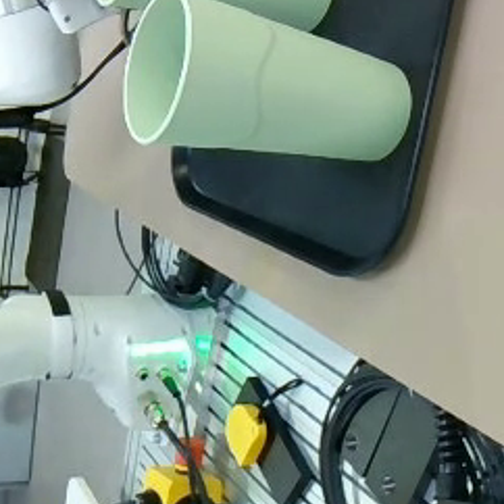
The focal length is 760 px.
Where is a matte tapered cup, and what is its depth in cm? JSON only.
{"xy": [219, 76], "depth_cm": 36.6}
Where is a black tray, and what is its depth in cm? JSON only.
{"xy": [330, 211], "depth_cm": 52.4}
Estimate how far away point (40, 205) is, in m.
4.077
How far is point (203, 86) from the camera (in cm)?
36.4
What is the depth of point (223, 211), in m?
0.634
